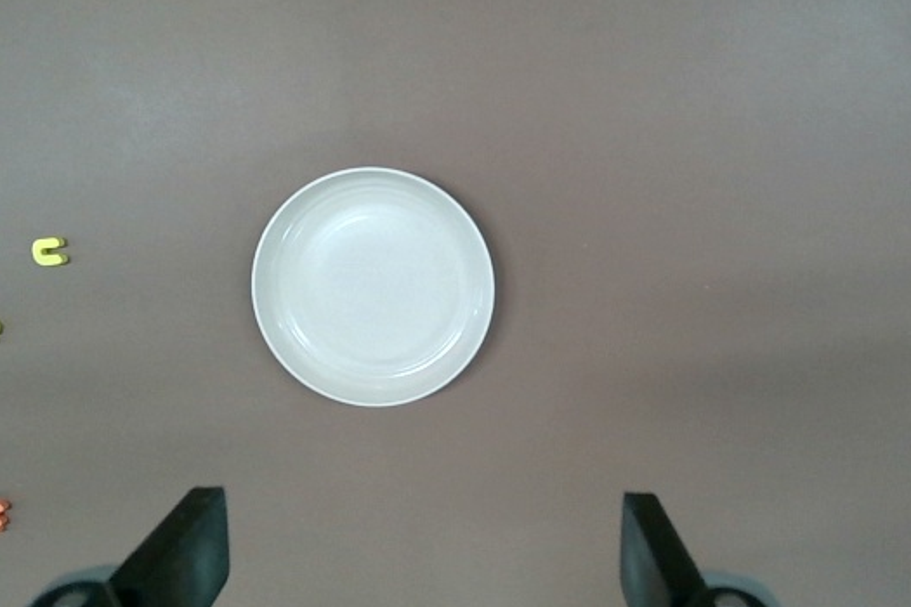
Is the plate at x=372, y=278 still farther away than 20 centimetres along the line the tool tip is pointing?
Yes
Looking at the image, is the plate at x=372, y=278 situated on the gripper's left or right?
Left, no doubt.
